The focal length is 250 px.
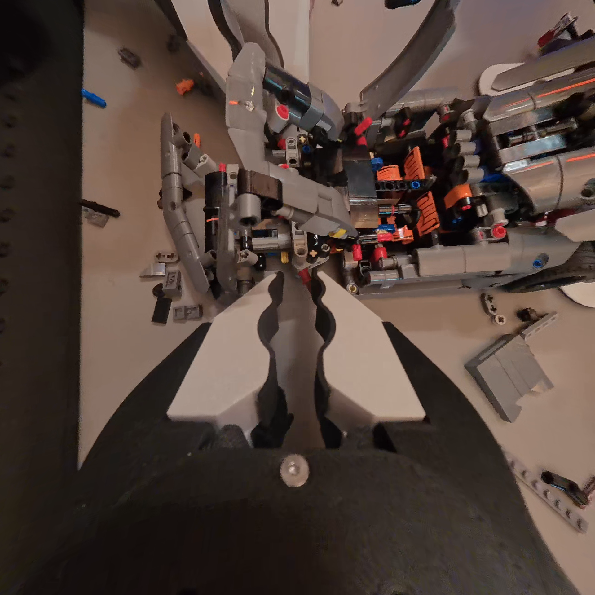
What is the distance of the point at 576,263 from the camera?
140 millimetres

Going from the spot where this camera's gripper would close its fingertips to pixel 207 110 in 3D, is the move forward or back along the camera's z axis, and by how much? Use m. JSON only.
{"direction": "forward", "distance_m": 0.043}

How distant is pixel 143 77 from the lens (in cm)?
19.7

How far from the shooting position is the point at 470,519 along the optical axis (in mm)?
43

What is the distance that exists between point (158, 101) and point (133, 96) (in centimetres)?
1.9

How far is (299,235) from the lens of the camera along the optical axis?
0.13 metres

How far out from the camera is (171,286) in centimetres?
15.6

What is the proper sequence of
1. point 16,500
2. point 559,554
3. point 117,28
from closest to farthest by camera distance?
point 16,500 < point 559,554 < point 117,28

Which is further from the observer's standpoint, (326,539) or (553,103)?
(553,103)

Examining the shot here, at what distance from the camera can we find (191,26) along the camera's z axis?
0.14 m

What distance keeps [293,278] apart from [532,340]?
0.569 ft

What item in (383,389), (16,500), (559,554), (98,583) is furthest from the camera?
(559,554)

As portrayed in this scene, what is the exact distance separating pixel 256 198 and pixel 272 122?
58 millimetres

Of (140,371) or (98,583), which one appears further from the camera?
(140,371)

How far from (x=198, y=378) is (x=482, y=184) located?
157mm

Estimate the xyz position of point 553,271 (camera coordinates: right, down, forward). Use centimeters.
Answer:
(14.7, -1.5, 14.4)

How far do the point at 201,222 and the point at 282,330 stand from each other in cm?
9.4

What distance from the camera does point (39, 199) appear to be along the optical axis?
15.0cm

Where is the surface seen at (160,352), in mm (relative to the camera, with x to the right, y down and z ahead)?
(-84, 34, 153)

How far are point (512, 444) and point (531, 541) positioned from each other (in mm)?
158

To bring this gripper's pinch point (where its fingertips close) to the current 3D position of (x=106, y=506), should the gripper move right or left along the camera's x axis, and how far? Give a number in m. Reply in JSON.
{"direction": "left", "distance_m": 0.037}

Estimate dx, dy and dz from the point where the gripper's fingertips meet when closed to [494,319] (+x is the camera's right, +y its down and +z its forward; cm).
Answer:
(13.7, 3.0, 2.2)

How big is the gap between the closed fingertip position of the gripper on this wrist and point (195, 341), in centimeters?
8.2

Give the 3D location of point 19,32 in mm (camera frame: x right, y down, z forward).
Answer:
(-191, -182, 171)

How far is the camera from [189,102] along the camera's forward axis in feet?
0.64

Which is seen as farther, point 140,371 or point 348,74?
point 348,74

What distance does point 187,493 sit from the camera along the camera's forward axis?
0.151 feet
